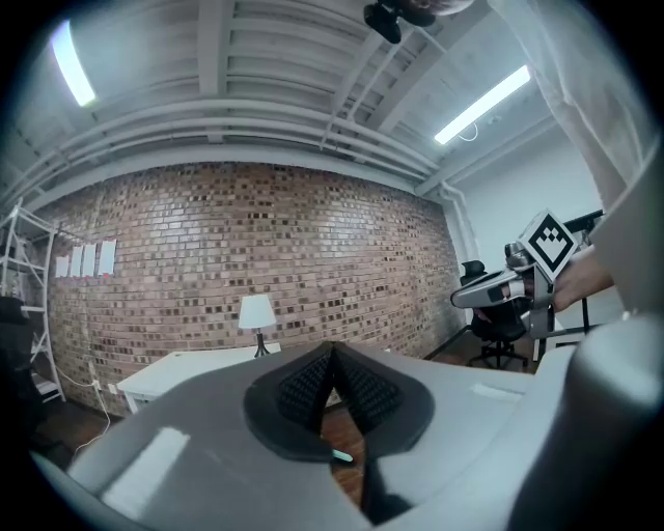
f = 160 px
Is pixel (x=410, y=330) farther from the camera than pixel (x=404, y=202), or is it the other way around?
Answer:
pixel (x=404, y=202)
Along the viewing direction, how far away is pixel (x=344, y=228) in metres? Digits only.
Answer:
1.5
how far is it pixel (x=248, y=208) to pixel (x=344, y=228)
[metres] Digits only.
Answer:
0.9
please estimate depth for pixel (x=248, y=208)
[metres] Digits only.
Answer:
1.2
